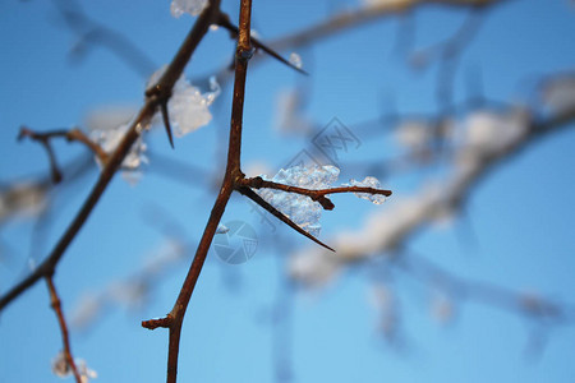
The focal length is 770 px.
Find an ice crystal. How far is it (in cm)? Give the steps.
Pixel: (300, 202)
Edge pixels: (286, 215), (327, 165)
Span in pixels = √((327 - 286)² + (215 - 165)²) = 65 px
Actual span ≈ 2.0 cm
Distance from the camera = focal length · actual span / span in pixels = 770 · 2.0 / 65 = 23.7 cm
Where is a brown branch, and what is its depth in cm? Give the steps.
Pixel: (311, 192)
Edge pixels: (240, 183), (389, 195)
Span in pixels = √((389 - 240)² + (195 - 183)²) = 149 px
Actual span ≈ 4.1 cm
Distance from the camera = focal length · actual span / span in pixels = 770 · 4.1 / 149 = 21.2 cm
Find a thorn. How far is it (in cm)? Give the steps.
Pixel: (279, 215)
Edge pixels: (239, 188), (334, 252)
Span in pixels = √((334 - 239)² + (252 - 188)²) = 115 px
Actual span ≈ 3.1 cm
Distance from the camera = focal length · actual span / span in pixels = 770 · 3.1 / 115 = 20.8 cm
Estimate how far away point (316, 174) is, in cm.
23.1
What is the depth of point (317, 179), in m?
0.23
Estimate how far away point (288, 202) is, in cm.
23.3
